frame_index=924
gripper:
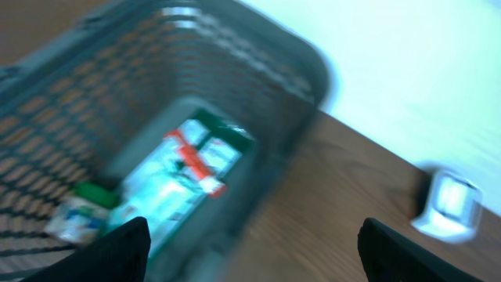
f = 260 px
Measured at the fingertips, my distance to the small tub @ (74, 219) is 15.3 inches.
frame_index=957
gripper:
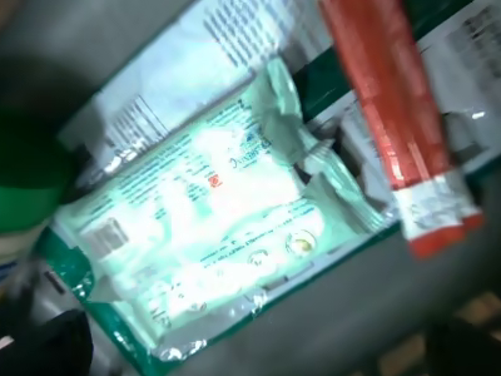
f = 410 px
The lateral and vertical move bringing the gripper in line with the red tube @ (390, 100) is 2.1 inches to the right and 1.3 inches up.
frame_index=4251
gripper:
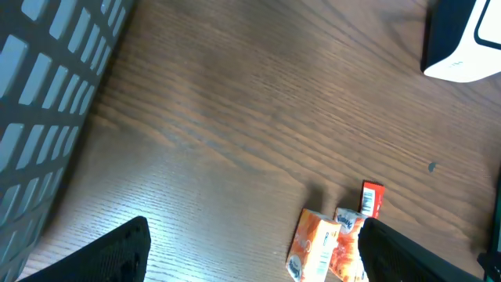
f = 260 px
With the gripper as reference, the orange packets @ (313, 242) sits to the right.
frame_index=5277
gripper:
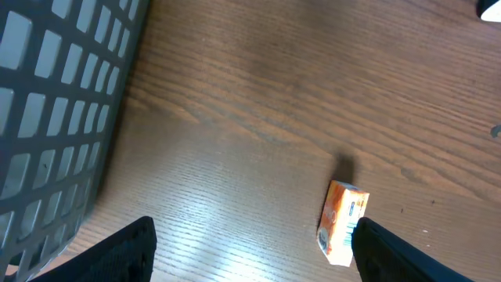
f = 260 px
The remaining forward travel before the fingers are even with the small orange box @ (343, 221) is 4.5 inches.
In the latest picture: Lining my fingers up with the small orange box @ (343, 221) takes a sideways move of 3.5 inches to the right.
